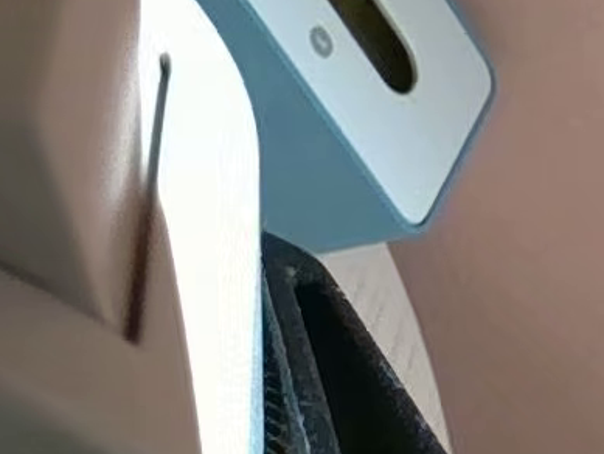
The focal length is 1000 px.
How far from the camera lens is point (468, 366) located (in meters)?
0.652

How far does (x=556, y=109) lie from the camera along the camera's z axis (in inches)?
19.86

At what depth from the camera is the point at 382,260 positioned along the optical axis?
1.807 ft

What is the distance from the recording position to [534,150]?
52.5 centimetres

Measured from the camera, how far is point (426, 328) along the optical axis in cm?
64.1

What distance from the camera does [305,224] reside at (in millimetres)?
436

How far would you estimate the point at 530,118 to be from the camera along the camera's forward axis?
1.687 feet

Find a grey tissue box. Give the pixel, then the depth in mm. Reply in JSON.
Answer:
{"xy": [317, 28], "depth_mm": 395}

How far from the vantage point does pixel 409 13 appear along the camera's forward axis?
1.452 feet

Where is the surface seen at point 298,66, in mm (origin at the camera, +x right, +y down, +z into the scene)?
(-3, -59, 383)

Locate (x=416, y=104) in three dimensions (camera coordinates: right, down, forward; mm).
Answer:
(44, -49, 432)
